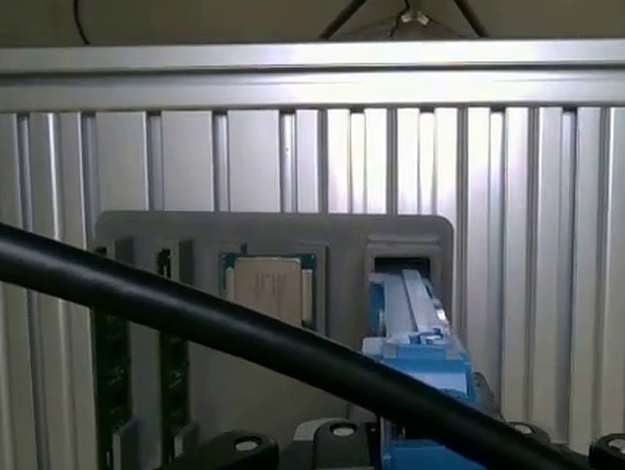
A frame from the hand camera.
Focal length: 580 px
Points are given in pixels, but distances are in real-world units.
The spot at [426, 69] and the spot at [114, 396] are 258 mm apart.
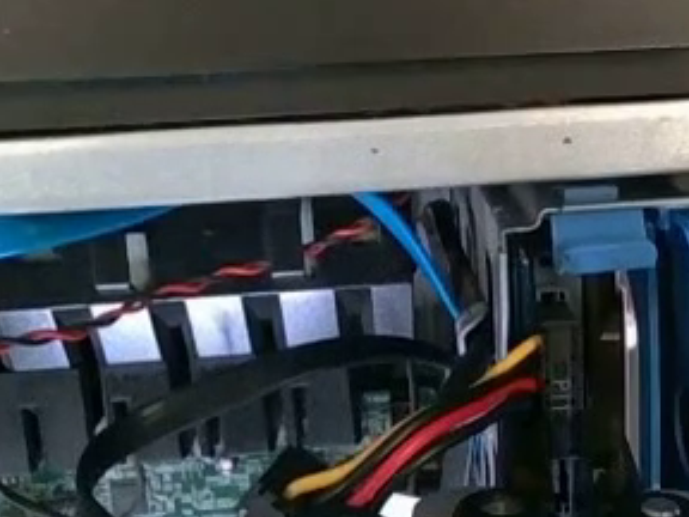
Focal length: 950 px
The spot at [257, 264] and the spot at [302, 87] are 76 mm apart.
